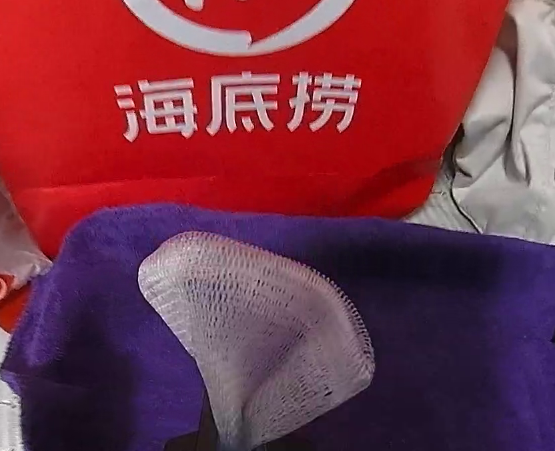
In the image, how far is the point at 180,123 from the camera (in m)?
0.159

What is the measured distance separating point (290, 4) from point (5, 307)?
197 millimetres

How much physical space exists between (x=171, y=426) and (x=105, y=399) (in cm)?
3.0

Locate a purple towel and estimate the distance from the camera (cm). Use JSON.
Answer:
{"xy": [476, 369], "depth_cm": 18.7}

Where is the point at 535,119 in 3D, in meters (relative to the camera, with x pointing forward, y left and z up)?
(0.208, -0.156, 0.071)

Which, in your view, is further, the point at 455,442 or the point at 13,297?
the point at 13,297

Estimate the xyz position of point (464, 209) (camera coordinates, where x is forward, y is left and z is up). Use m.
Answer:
(0.266, -0.130, 0.015)

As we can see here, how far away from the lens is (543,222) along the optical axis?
0.220m

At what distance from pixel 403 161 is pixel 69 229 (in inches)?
6.73

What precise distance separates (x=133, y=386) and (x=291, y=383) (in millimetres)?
104

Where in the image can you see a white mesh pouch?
(256, 335)

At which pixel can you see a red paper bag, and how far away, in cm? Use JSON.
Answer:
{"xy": [229, 69], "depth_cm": 14.5}

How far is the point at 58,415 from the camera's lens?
11.8 cm

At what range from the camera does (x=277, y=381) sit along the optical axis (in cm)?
8.5

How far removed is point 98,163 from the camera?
6.56 inches

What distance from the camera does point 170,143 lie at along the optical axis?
0.166 meters

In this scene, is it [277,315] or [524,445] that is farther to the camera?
[524,445]

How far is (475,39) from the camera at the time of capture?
14.9cm

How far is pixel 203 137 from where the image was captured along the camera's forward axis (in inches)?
6.57
